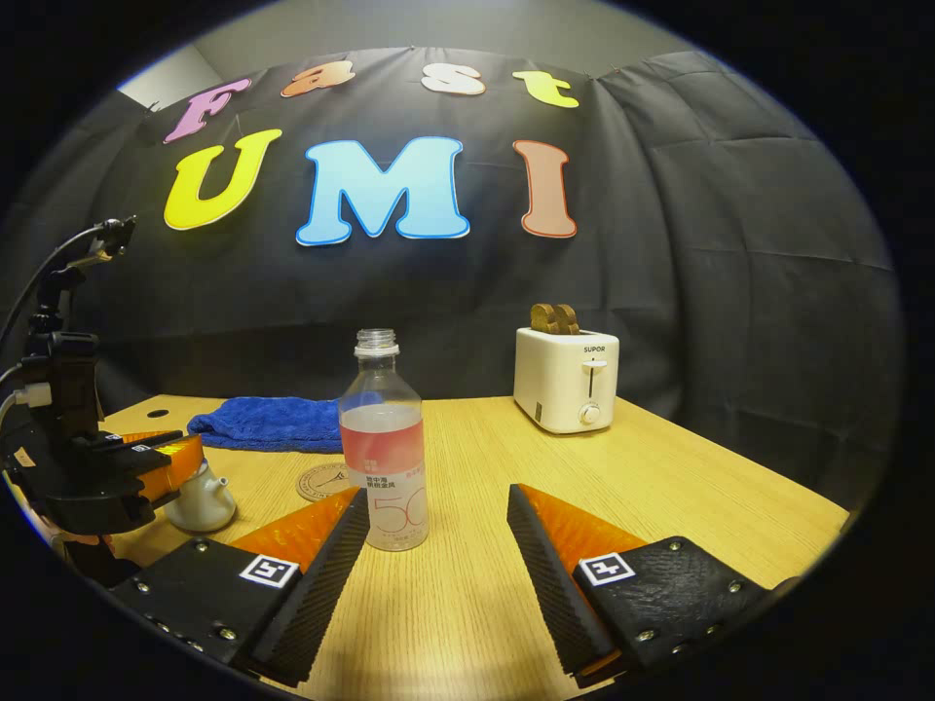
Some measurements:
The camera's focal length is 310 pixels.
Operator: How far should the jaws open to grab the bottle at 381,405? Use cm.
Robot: 5.0
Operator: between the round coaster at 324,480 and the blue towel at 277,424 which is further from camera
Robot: blue towel
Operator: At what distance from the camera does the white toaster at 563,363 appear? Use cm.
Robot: 39.4
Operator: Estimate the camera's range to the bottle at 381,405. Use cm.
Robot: 18.0
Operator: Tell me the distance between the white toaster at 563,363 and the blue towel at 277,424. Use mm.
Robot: 429
